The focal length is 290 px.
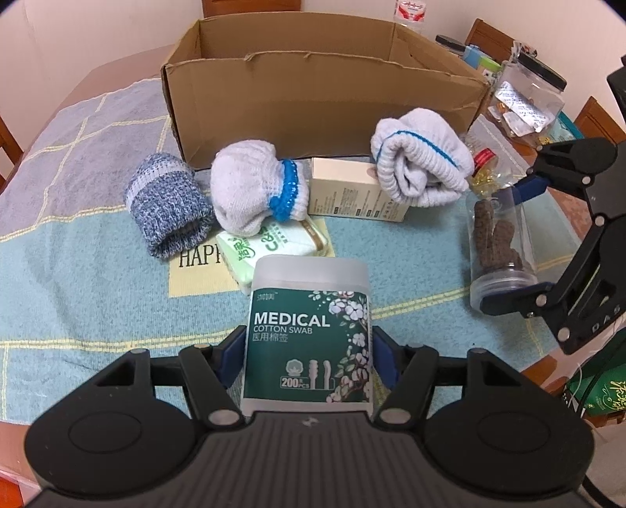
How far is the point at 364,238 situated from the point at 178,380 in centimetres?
16.4

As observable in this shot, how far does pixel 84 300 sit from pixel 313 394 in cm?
17.5

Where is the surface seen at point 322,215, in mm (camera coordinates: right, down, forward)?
(10, -36, 220)

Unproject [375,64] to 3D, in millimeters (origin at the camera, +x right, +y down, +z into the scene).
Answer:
(48, -146, 174)

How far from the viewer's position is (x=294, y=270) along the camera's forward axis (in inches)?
5.53

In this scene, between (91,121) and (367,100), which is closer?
(367,100)

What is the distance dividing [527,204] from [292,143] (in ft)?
0.882

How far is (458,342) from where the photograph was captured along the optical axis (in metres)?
0.174

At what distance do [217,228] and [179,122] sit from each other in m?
0.091

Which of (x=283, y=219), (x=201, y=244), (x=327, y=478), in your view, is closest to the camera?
(x=327, y=478)

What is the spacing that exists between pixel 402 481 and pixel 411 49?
0.426m

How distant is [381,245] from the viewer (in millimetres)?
211

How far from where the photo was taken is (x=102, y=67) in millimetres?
430

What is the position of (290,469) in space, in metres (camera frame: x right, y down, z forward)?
(-0.004, 0.038, 0.044)

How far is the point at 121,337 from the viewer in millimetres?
156

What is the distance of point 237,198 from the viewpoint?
0.157 meters

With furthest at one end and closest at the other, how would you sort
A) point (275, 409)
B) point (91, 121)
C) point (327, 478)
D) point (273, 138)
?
point (91, 121) > point (273, 138) > point (275, 409) > point (327, 478)

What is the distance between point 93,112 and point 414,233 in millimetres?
460

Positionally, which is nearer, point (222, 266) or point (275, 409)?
point (275, 409)

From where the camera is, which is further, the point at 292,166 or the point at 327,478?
the point at 292,166

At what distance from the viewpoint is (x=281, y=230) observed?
0.603 ft

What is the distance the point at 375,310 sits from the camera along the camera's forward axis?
0.184 metres

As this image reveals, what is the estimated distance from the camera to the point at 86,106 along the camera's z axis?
0.315 metres
